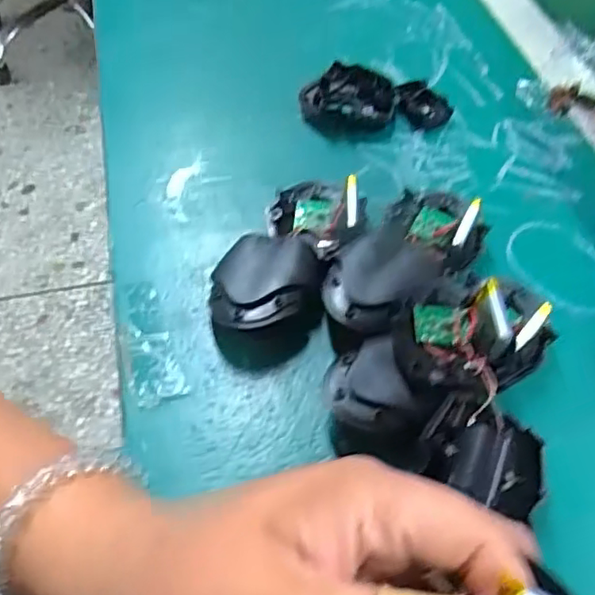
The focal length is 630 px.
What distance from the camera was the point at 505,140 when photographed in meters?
0.404

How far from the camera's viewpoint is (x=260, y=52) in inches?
18.77

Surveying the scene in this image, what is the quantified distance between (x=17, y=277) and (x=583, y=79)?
1.172 meters

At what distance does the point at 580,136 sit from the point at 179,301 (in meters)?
0.275

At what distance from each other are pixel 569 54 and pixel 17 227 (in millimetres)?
1198

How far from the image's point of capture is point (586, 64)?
1.418 ft

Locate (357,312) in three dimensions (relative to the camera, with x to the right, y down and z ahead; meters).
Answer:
(0.028, 0.007, 0.291)

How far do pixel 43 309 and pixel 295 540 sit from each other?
1188 millimetres

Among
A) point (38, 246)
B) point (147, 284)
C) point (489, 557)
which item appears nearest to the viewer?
point (489, 557)

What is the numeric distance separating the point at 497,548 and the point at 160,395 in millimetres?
176

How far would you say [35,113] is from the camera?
5.282 ft

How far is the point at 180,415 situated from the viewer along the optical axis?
0.941 ft

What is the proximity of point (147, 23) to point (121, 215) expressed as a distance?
197 millimetres

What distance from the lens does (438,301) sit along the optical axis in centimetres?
29.2

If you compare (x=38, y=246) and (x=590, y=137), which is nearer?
(x=590, y=137)

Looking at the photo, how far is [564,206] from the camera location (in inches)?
14.46

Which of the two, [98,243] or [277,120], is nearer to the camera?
[277,120]

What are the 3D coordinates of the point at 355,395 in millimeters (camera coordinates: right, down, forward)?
(24, 41, 262)

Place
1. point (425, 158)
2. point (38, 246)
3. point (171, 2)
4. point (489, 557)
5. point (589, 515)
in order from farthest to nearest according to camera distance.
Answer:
point (38, 246), point (171, 2), point (425, 158), point (589, 515), point (489, 557)

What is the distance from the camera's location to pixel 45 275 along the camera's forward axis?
1278mm

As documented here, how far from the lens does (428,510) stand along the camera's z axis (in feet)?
0.544

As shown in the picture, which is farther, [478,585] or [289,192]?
[289,192]

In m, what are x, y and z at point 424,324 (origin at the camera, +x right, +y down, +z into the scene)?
(0.057, 0.012, 0.281)
